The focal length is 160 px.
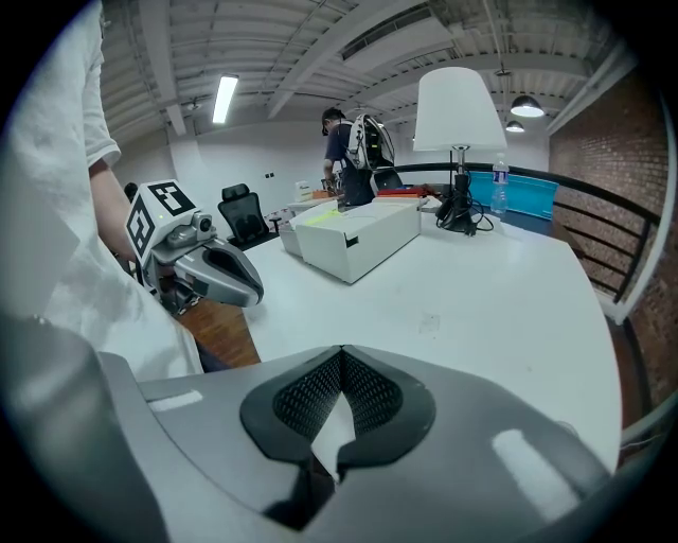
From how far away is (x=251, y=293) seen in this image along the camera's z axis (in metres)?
0.172

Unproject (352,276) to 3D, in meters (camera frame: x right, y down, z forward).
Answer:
(0.017, 0.013, 0.239)

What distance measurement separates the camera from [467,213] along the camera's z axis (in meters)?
0.331

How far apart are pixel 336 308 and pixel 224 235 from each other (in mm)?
3870

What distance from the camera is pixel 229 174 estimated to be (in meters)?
2.775

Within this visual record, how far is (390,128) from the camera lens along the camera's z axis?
161.16 inches

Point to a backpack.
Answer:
(355,149)

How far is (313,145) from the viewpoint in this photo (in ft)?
11.951

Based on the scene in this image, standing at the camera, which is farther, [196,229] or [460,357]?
[196,229]

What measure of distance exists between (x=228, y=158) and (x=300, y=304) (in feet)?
13.746

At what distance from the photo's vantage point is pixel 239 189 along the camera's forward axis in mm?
1742

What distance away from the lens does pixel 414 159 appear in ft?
14.278

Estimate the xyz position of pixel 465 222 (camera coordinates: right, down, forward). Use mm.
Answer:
(311, -114, 333)

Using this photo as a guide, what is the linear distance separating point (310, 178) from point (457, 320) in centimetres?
452.8

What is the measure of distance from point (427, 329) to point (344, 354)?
10.5 centimetres

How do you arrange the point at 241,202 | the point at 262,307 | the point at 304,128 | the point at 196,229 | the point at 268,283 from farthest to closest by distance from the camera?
1. the point at 304,128
2. the point at 241,202
3. the point at 268,283
4. the point at 262,307
5. the point at 196,229

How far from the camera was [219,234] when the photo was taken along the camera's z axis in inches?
116.24

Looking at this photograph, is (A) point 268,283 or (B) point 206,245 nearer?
(B) point 206,245
